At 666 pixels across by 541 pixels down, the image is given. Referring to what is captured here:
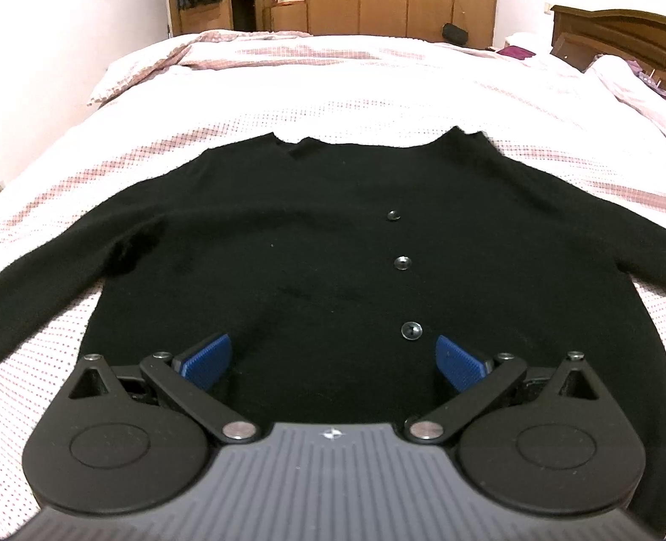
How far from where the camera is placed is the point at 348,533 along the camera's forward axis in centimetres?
3.7

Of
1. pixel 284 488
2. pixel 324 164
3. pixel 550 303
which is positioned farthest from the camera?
pixel 324 164

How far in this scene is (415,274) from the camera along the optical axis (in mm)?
212

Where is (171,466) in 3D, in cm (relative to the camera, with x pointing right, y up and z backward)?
(-3.0, -3.7, -4.6)

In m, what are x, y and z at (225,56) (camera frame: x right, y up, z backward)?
(-0.318, 0.631, -0.747)

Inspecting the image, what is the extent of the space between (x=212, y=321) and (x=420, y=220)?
178 millimetres

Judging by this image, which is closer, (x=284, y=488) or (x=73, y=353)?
(x=284, y=488)

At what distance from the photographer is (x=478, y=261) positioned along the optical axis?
0.220m

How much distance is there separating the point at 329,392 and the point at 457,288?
10.9cm

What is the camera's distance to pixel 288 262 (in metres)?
0.220

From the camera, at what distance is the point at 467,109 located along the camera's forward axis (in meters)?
0.450

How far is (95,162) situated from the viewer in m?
0.323

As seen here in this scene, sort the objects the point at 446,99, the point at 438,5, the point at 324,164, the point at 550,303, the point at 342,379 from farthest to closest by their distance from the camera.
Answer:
1. the point at 438,5
2. the point at 446,99
3. the point at 324,164
4. the point at 550,303
5. the point at 342,379

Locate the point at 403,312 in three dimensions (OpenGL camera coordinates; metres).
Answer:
(0.043, -0.026, -0.190)

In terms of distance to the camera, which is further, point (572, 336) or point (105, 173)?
point (105, 173)

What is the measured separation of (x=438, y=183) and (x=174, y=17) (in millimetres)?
3558

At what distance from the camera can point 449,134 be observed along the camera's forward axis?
0.338 meters

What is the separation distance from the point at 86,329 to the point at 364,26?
113.62 inches

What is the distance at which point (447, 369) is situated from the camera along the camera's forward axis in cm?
12.7

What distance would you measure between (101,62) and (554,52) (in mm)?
3032

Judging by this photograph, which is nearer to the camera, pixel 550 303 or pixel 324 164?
pixel 550 303

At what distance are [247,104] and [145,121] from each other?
8.03 inches

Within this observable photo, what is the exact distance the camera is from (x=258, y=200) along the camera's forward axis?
264 mm
